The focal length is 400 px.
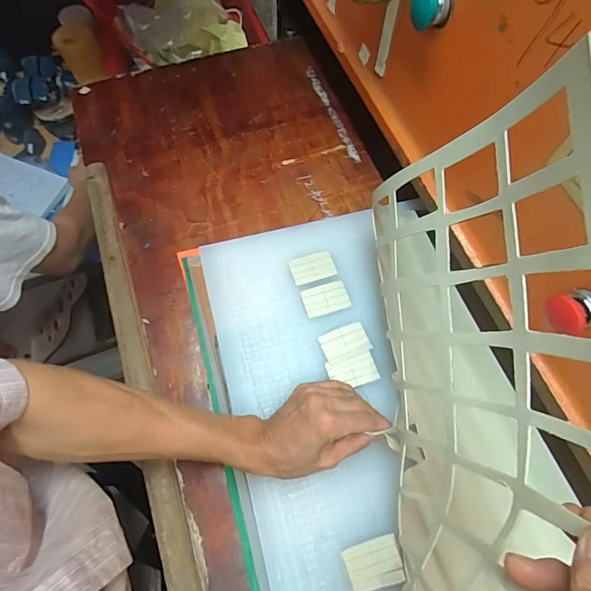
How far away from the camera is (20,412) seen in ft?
1.040

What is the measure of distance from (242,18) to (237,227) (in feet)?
2.037

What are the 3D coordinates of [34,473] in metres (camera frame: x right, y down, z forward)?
(-0.255, 0.173, 0.390)

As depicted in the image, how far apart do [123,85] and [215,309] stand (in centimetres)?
49.1

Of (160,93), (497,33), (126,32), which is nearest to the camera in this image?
(497,33)

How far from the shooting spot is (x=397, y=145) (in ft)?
1.722

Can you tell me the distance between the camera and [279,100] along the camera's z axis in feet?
2.327

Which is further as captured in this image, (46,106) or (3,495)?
(46,106)

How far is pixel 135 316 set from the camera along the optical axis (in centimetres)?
53.0

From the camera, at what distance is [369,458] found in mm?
433

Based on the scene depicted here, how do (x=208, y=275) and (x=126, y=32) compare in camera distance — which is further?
(x=126, y=32)

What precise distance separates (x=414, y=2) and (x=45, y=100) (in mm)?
825

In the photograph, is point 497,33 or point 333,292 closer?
point 497,33

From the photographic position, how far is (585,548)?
189 millimetres

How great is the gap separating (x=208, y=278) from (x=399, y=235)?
0.269 metres

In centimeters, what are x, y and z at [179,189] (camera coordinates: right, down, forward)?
(-18.4, -17.0, 63.8)

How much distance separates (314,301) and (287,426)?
0.590 feet

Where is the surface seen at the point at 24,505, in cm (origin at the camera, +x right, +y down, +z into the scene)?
(-19.8, 15.3, 29.3)

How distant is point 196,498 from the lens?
0.461 m

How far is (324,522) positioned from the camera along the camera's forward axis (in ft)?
1.387

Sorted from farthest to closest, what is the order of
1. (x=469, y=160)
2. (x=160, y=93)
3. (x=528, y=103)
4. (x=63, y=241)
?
(x=160, y=93) > (x=63, y=241) > (x=469, y=160) > (x=528, y=103)

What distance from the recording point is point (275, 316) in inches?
20.28

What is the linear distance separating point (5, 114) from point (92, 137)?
39.9cm
